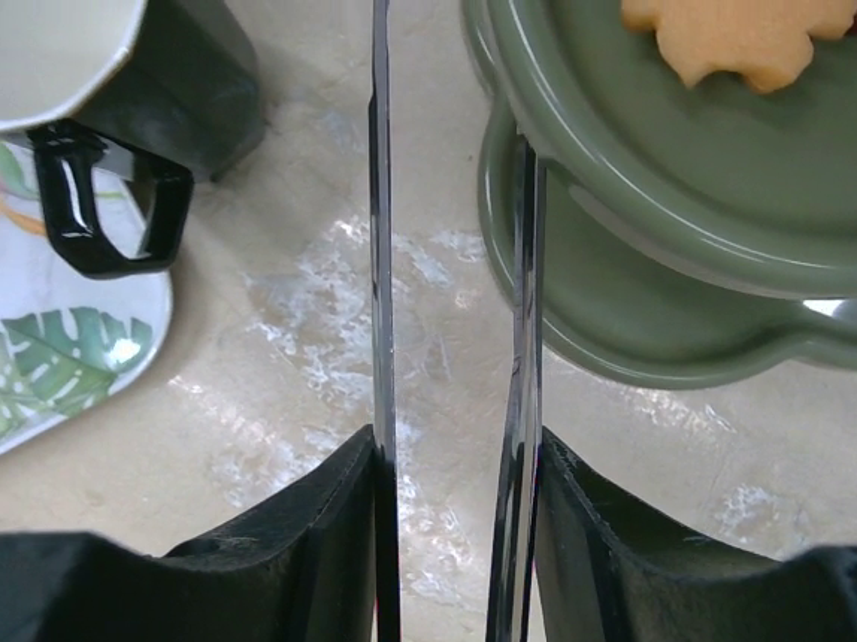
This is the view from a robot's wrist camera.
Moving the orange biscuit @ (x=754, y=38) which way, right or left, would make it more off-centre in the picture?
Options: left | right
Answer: right
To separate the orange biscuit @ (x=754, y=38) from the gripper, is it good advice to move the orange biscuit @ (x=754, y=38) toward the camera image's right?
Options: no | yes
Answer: yes
